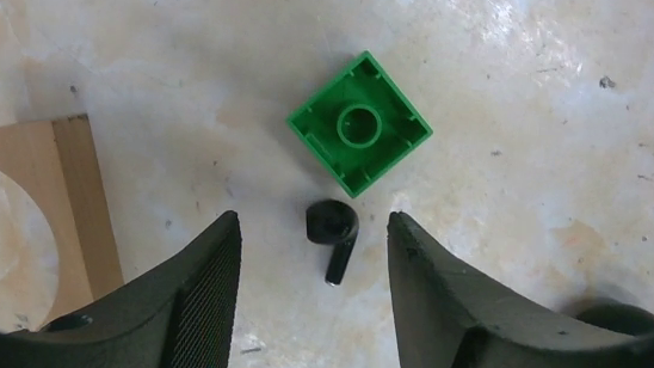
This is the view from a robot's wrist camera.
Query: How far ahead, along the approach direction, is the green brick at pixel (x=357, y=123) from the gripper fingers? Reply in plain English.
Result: To be level with the green brick at pixel (x=357, y=123), the gripper must still advance 29 millimetres.
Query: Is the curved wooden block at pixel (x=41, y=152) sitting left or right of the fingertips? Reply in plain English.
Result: Measured against the claw, the curved wooden block at pixel (x=41, y=152) lies left.
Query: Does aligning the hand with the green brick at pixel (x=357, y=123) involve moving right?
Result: Yes
